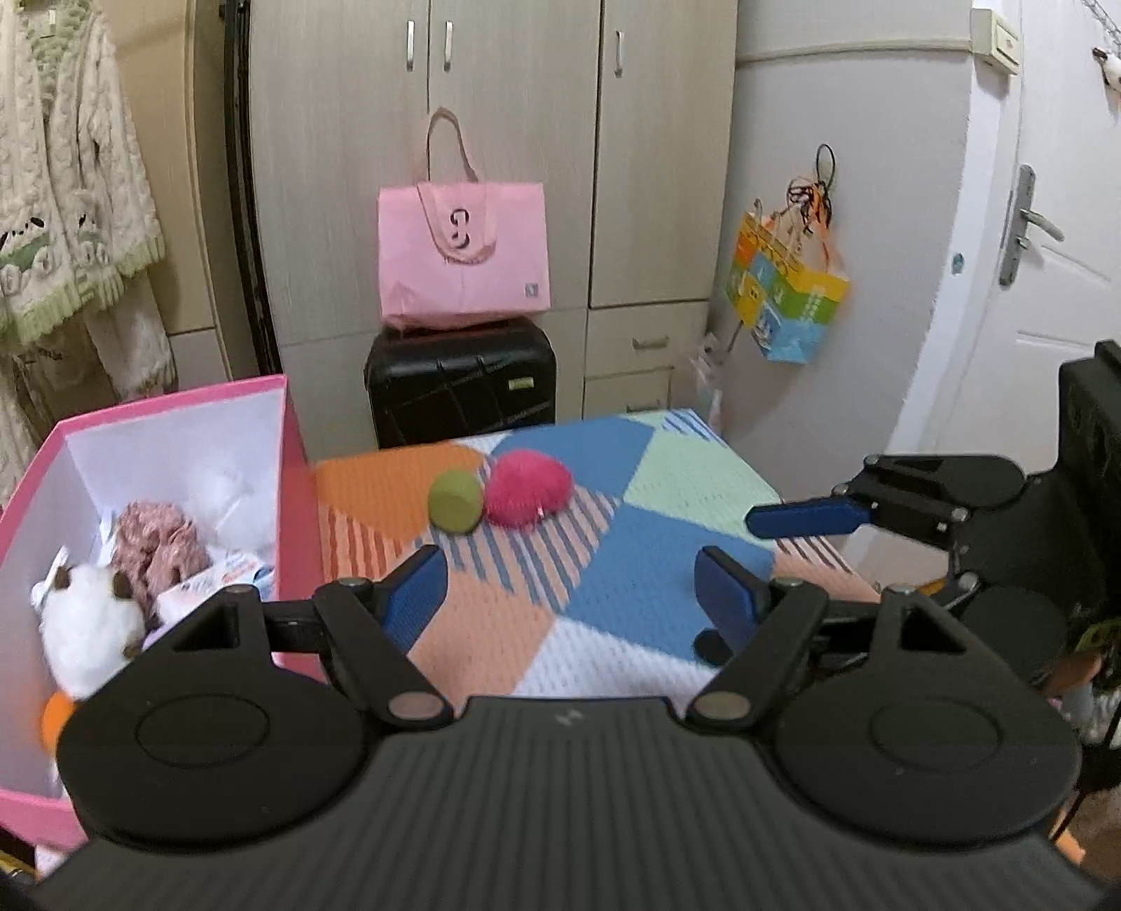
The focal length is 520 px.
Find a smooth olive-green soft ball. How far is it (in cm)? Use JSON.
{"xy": [457, 491], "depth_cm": 34.5}
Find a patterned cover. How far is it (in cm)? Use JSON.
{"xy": [578, 605], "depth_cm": 31.3}
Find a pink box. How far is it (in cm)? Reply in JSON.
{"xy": [153, 447], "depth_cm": 29.2}
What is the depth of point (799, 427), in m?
1.033
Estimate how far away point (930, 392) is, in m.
0.734
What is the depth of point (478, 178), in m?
0.939
